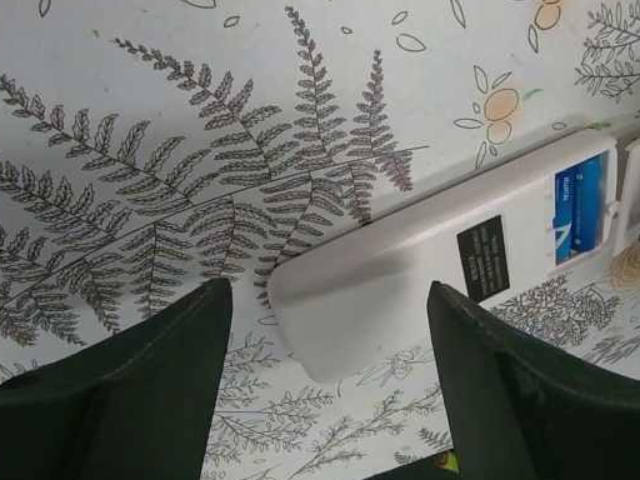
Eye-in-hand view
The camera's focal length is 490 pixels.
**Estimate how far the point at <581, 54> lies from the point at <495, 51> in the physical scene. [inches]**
1.3 in

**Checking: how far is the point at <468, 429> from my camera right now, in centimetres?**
10.6 cm

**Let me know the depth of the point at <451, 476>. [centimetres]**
29.5 cm

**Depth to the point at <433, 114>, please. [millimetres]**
154 mm

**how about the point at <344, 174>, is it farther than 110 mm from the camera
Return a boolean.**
true

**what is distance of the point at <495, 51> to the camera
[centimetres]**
14.9 cm

